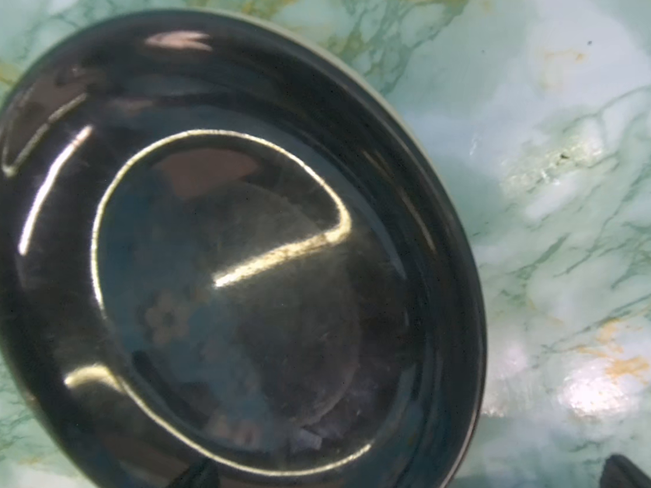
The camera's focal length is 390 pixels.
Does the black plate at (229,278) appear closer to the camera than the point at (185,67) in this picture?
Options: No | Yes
No
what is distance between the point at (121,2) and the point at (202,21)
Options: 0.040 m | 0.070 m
0.070 m
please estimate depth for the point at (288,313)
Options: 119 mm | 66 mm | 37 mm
119 mm
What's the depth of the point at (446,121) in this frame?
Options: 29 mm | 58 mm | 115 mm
115 mm
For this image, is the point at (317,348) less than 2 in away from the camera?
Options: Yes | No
No
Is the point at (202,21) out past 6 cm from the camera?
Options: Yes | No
Yes
